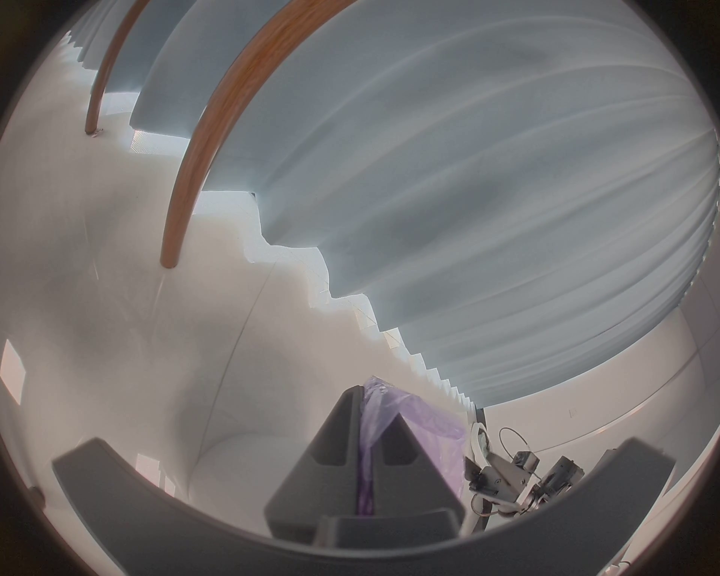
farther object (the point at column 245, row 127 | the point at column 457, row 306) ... The point at column 457, row 306.
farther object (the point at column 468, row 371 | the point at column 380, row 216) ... The point at column 468, row 371.
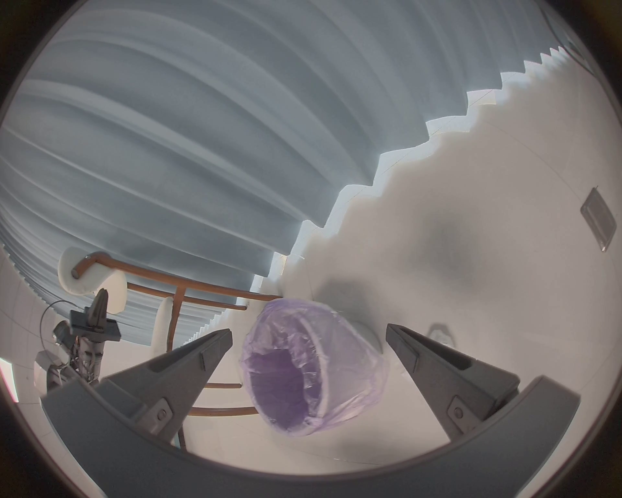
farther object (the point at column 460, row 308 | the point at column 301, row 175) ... The point at column 301, row 175.
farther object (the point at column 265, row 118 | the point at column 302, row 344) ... The point at column 265, row 118.
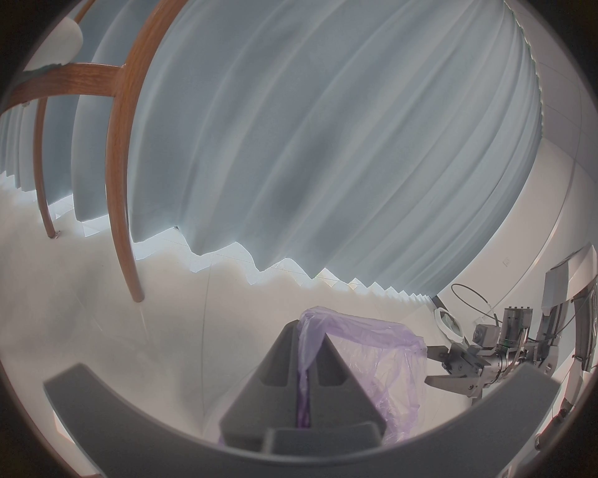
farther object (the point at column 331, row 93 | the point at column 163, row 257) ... The point at column 163, row 257.
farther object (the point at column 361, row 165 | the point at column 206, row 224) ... The point at column 361, row 165.
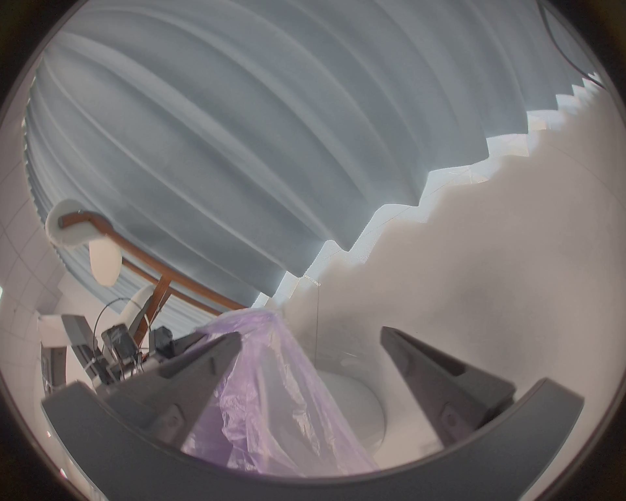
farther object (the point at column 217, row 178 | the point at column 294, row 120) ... The point at column 217, row 178.
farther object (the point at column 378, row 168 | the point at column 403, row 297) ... The point at column 378, row 168.
